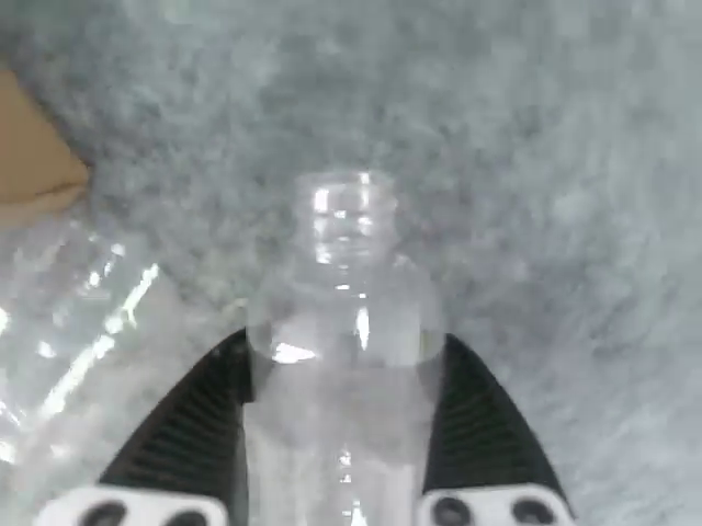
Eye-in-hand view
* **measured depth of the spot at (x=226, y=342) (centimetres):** 12.2
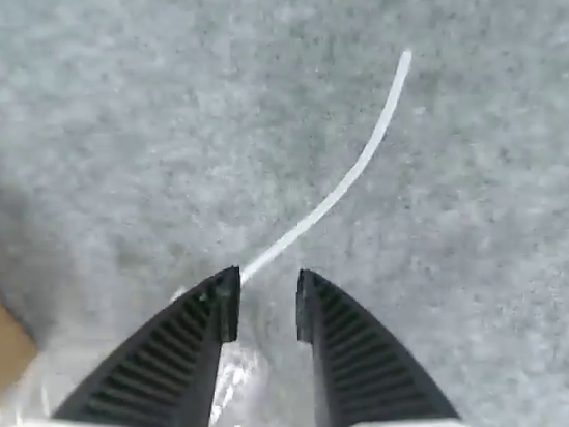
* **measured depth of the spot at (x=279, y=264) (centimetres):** 16.5
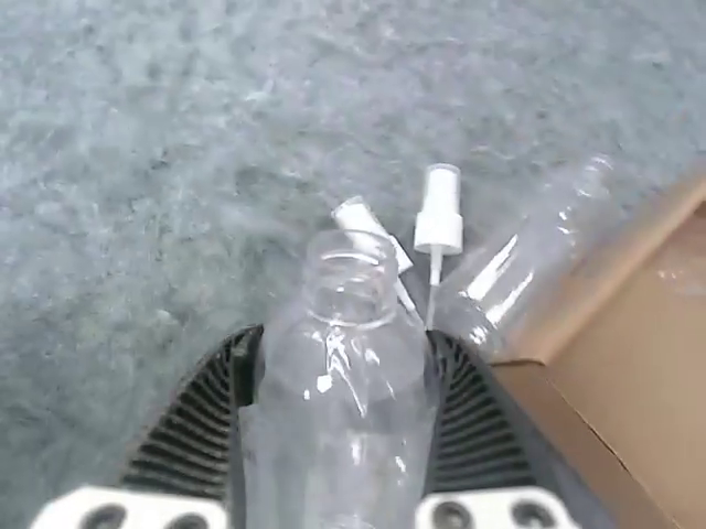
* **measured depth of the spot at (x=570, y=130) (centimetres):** 26.5
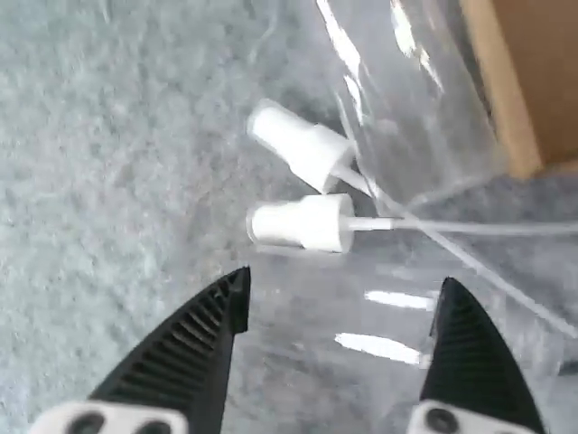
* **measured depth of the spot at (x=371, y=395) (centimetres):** 17.3
